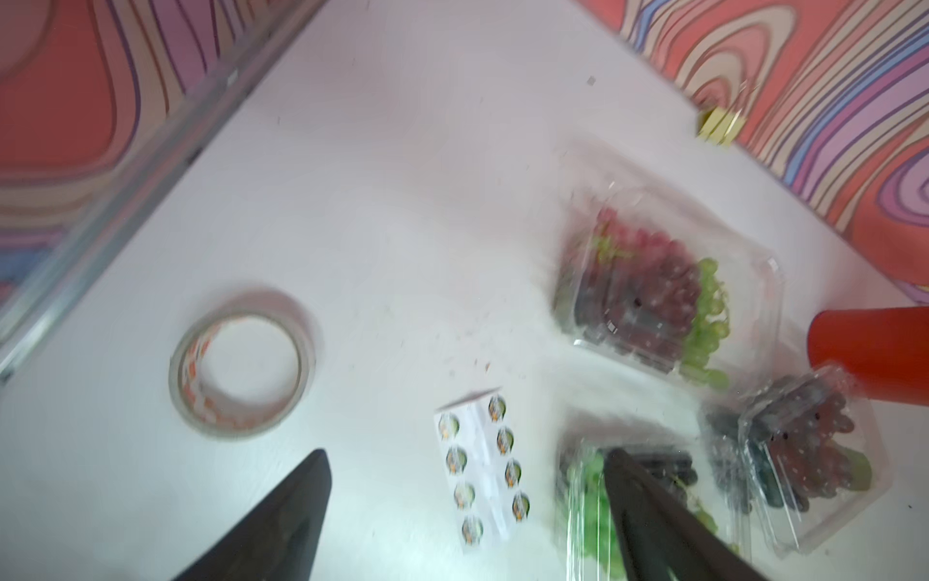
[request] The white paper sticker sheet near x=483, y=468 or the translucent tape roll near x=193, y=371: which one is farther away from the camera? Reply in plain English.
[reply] It would be the white paper sticker sheet.
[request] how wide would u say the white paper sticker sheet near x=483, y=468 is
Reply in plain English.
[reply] Just about 6.8 centimetres.
